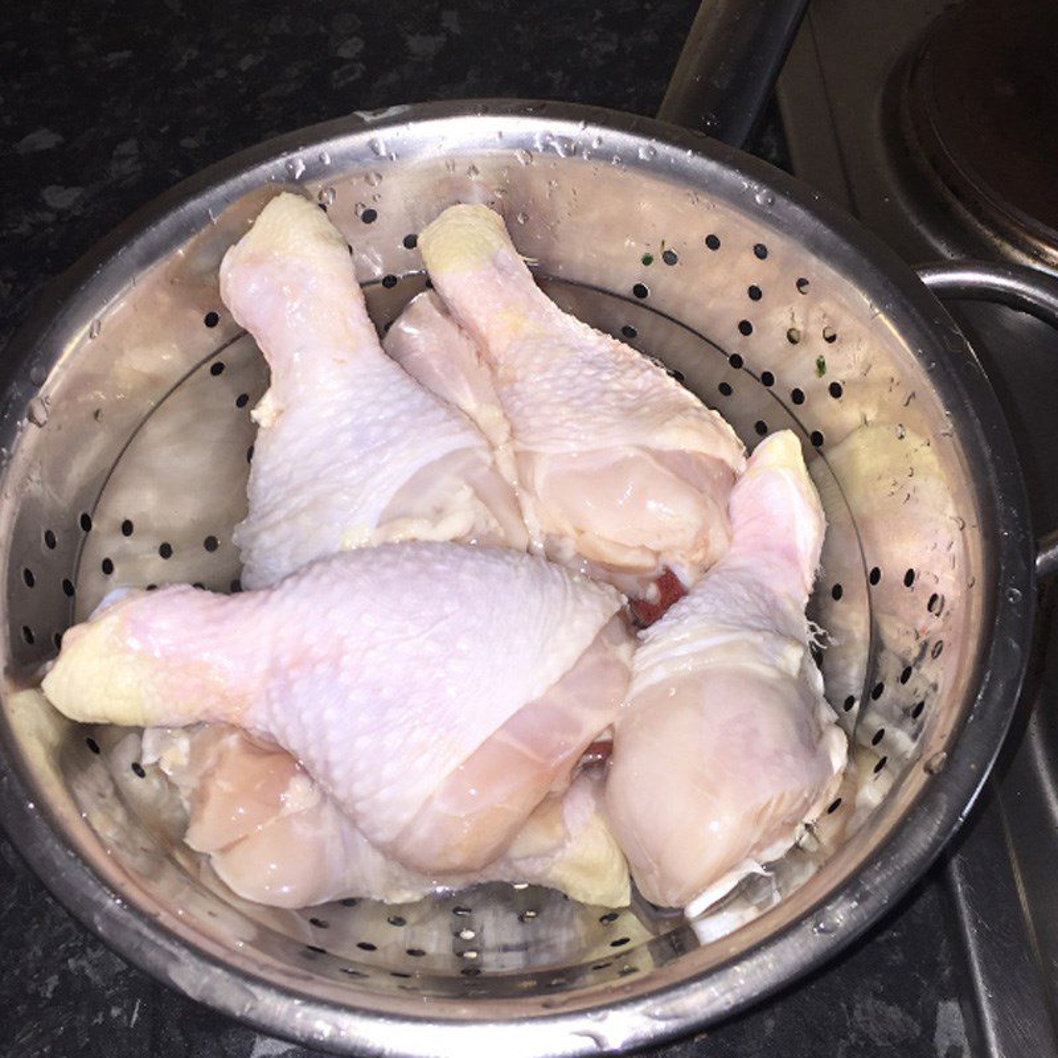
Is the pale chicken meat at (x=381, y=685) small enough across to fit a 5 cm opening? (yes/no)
no
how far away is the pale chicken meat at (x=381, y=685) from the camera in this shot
around 16 in
